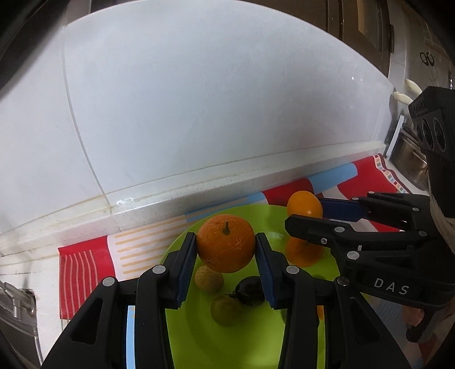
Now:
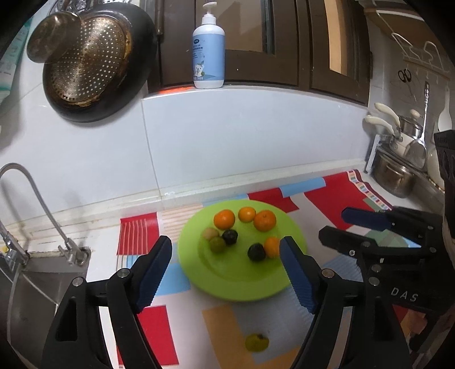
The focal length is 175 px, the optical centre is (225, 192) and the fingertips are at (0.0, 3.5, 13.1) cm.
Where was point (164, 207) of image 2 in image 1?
[119, 227]
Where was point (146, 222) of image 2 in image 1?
[93, 255]
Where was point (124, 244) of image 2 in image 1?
[66, 291]
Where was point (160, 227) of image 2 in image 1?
[115, 263]
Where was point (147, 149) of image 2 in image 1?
[71, 124]
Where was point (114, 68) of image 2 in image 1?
out of view
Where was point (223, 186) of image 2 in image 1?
[222, 180]
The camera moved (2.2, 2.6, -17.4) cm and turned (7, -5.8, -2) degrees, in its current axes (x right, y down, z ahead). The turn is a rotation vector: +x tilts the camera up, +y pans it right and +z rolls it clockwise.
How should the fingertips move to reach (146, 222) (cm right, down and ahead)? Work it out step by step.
Same point in image 1: (93, 255)
Lens distortion: too large to triangulate
Depth ≈ 32.9 cm
Right of the camera ≈ -16.2 cm
Down from the camera ≈ 6.2 cm
Offset = (right, down, depth) - fingertips = (-16.2, 6.2, 32.9) - (0.0, 3.5, 13.1) = (-16.2, 2.7, 19.8) cm
Between the fingers? no
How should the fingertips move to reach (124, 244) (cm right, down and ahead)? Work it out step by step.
Same point in image 1: (66, 291)
Lens distortion: too large to triangulate
Depth ≈ 28.0 cm
Right of the camera ≈ -18.9 cm
Down from the camera ≈ 9.9 cm
Offset = (right, down, depth) - fingertips = (-18.9, 9.9, 28.0) - (0.0, 3.5, 13.1) = (-18.9, 6.4, 14.9) cm
Between the fingers? no
